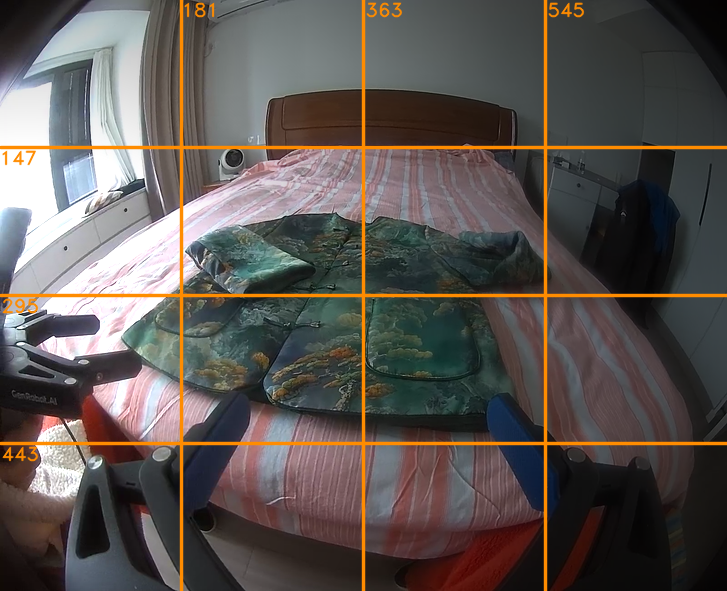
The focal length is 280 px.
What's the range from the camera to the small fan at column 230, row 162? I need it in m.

~1.87 m

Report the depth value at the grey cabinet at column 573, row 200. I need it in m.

~1.41 m

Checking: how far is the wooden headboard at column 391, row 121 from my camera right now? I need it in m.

~1.62 m

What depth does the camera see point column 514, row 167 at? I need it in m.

~1.63 m

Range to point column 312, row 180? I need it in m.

~1.25 m

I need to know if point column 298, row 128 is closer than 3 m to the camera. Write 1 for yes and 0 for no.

1

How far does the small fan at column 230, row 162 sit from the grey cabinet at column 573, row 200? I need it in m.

~2.59 m

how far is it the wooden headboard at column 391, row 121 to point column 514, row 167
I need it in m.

~0.94 m

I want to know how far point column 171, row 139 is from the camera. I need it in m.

~1.48 m

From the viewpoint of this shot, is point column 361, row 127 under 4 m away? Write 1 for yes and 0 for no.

1

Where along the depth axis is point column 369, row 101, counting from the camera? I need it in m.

~1.56 m

